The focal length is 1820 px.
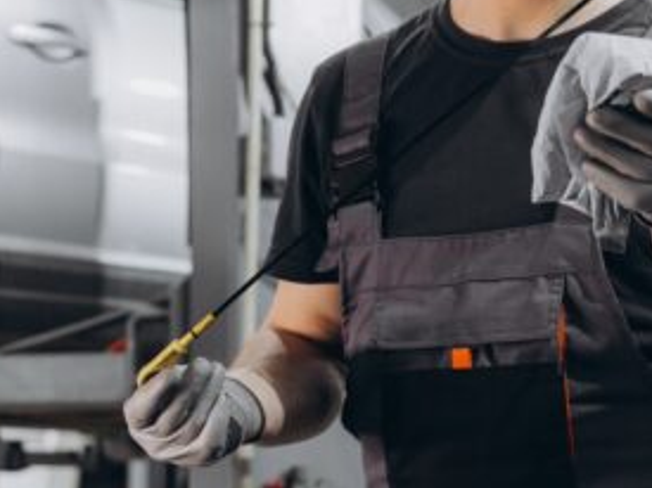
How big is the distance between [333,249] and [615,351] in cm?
30

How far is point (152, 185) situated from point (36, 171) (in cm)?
31

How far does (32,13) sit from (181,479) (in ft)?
3.29

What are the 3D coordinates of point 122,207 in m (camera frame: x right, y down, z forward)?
(-0.43, -0.08, 3.85)

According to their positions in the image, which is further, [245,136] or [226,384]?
[245,136]

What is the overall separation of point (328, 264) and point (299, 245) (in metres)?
0.03

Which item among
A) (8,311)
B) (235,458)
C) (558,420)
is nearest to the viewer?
(558,420)

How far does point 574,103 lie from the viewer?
4.07ft

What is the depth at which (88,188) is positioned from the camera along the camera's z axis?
3.78 m

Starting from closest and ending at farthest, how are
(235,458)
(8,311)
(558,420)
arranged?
(558,420) < (235,458) < (8,311)

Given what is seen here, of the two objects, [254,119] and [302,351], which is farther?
[254,119]

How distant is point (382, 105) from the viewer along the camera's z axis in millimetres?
1667

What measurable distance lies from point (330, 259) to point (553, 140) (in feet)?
1.16

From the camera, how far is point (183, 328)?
3320 millimetres

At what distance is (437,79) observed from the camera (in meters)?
1.65

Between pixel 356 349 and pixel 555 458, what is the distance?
212 mm

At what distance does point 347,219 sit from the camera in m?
1.65

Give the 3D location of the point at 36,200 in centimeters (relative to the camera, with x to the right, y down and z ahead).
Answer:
(-59, -9, 369)

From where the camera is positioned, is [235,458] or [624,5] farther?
[235,458]

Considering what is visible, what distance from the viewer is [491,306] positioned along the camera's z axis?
153cm

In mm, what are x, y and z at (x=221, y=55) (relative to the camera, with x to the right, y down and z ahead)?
(-185, -334, 3222)

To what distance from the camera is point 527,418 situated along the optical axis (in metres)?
1.51

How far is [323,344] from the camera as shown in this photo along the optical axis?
176 centimetres
